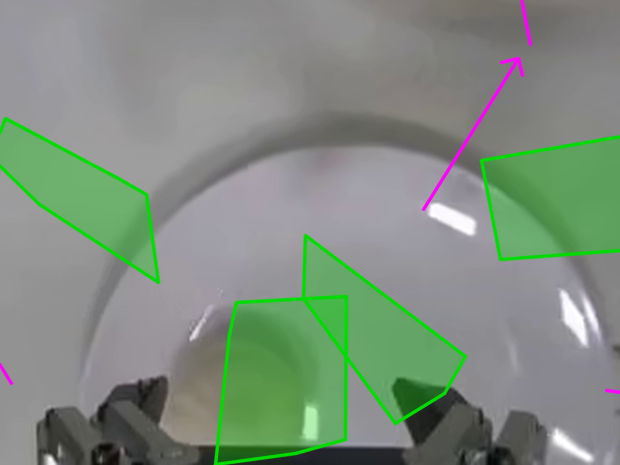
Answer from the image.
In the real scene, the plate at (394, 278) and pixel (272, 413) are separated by 11 centimetres, point to point.
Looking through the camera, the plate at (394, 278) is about 37 centimetres away.
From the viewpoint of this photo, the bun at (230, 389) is 32 centimetres away.
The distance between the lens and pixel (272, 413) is 33 centimetres.
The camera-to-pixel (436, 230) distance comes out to 37 centimetres.
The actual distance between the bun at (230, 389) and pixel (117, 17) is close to 23 centimetres.
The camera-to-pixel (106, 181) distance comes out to 35 centimetres.
